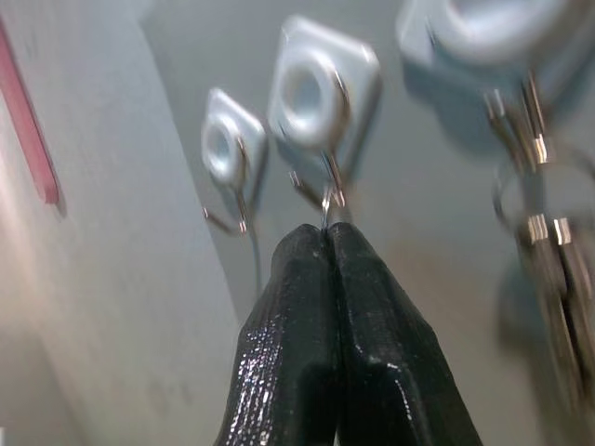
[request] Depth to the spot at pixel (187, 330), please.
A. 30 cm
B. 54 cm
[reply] A.
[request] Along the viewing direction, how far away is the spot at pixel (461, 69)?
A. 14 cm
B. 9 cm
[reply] B.
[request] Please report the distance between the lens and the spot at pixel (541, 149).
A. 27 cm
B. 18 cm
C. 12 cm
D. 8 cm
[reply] D.
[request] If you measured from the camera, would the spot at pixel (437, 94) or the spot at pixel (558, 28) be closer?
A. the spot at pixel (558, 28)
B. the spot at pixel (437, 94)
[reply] A.
